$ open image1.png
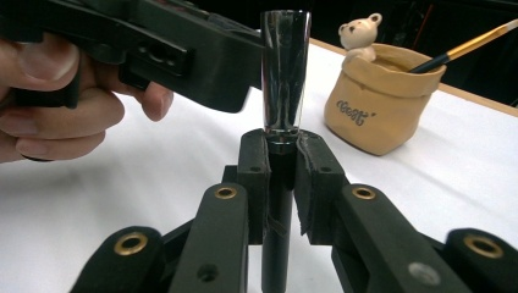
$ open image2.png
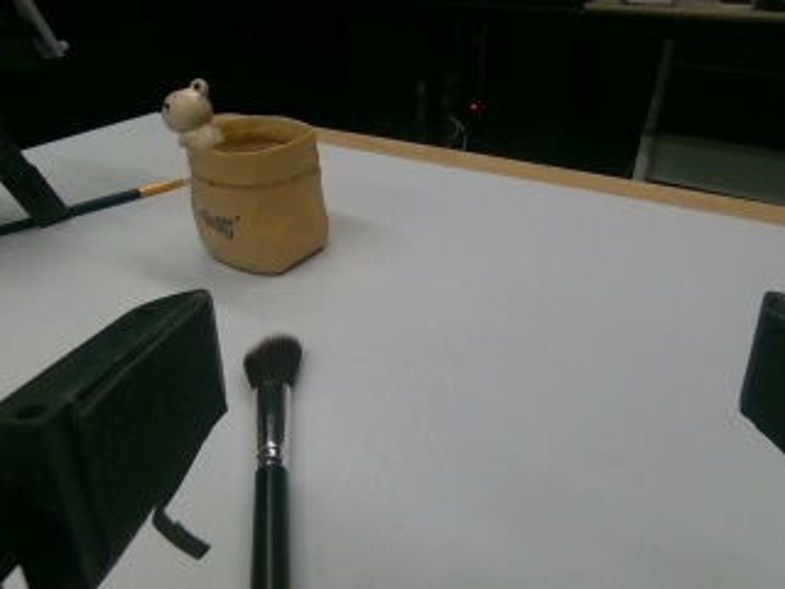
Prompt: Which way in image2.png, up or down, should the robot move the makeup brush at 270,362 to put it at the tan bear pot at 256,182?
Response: Up

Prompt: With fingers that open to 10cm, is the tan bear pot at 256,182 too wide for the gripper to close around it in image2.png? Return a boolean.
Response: False

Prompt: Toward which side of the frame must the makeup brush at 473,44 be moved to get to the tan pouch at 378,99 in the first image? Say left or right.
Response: Left

